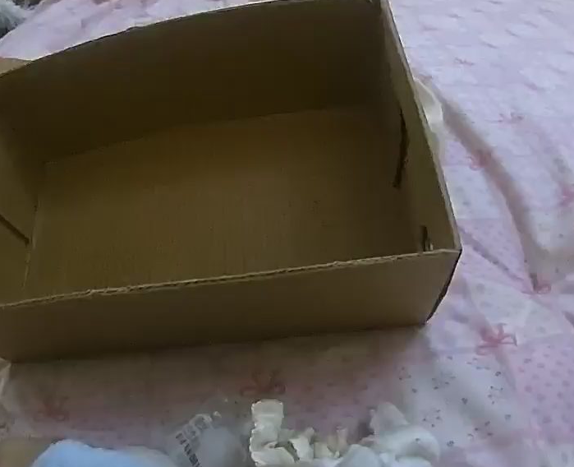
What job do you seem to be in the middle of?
Possibly packing items into a box
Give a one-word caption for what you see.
Box
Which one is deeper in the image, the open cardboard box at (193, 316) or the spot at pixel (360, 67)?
spot at pixel (360, 67)
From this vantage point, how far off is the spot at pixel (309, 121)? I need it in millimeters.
378
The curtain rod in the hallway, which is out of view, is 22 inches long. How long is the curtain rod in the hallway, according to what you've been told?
The curtain rod in the hallway is 22 inches long.
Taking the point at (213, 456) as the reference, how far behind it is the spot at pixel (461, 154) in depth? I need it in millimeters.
198
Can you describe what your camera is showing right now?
An empty, open cardboard box sits on a pale pink patterned bedcover, with some white ruffled fabric and a light blue item at the bottom edge.
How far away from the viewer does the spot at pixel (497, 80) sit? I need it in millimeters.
517
